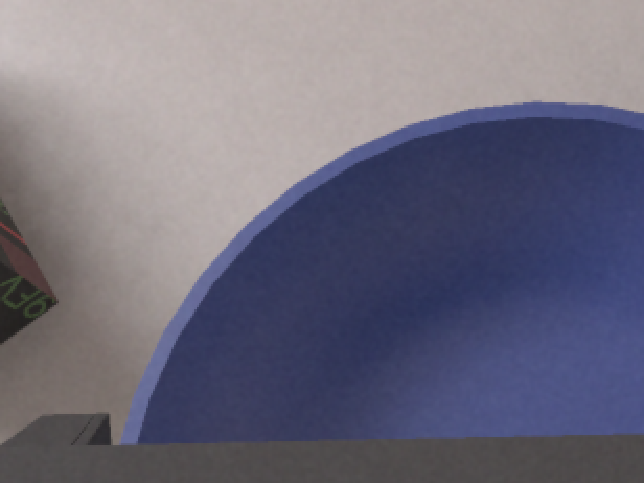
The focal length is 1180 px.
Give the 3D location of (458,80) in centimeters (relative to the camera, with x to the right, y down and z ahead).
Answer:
(2.8, -3.3, 24.3)

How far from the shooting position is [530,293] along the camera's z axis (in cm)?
21.2

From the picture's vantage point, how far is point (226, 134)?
25.5cm

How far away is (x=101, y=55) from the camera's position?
0.28 metres

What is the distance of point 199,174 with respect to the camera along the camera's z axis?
253 millimetres

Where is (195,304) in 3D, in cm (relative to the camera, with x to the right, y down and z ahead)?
(-2.1, 1.1, 20.5)

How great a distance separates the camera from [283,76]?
25.7 centimetres

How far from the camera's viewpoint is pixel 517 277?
0.21m

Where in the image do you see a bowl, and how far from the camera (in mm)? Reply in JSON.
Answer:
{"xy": [538, 295], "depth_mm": 212}

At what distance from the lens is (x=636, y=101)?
22.8cm

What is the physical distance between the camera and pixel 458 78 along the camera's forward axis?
24.3 centimetres
